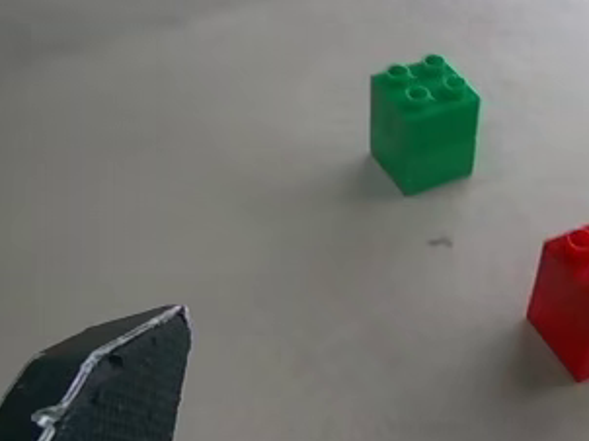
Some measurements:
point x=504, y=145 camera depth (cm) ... 30.3
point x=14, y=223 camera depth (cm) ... 29.2
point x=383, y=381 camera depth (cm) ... 23.2
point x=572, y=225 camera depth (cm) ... 26.9
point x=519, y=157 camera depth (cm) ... 29.7
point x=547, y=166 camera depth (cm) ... 29.2
